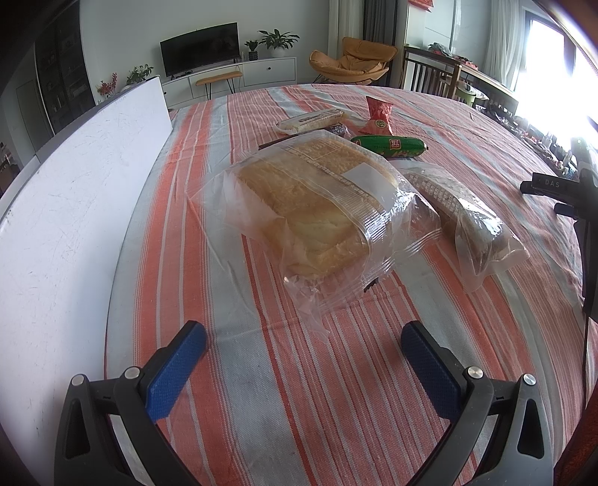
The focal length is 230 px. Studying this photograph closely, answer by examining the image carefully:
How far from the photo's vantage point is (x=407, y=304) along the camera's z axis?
0.403 feet

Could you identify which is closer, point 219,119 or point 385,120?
point 385,120

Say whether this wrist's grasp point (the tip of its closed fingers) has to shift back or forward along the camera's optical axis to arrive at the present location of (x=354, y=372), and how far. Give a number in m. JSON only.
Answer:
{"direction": "back", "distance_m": 0.029}

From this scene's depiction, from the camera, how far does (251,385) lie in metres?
0.098

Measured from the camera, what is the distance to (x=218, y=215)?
0.545 feet

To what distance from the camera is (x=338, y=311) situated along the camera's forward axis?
12.2cm

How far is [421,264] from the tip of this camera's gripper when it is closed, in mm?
85

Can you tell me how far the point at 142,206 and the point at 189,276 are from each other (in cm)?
10.9

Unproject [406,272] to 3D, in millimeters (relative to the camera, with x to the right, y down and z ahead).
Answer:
(66, 10, 136)

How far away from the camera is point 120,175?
5.82 inches

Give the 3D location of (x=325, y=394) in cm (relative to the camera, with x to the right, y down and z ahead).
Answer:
(1.1, 6.5, 9.6)

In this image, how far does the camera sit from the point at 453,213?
0.136m

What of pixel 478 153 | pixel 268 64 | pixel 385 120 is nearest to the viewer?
pixel 385 120

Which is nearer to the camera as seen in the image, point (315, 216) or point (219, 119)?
point (315, 216)

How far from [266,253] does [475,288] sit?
0.146m

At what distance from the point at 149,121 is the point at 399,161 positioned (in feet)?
0.991

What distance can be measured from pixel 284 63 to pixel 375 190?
2811 mm

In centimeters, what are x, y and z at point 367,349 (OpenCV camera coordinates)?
(3.3, 4.7, 10.9)

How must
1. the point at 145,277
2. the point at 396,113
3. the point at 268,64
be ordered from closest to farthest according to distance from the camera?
the point at 145,277 < the point at 396,113 < the point at 268,64

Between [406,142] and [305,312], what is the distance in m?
0.206

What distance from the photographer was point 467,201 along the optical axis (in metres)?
0.146

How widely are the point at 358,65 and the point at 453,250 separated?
7.164 ft

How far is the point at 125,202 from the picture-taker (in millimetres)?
157

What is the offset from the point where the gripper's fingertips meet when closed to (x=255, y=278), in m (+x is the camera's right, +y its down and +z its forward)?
(-0.027, -0.023, 0.004)

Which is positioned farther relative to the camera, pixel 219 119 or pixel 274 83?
pixel 274 83

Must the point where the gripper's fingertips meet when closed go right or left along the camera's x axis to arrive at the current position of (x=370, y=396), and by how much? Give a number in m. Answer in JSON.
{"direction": "right", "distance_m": 0.033}

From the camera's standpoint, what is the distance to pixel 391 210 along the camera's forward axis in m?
0.104
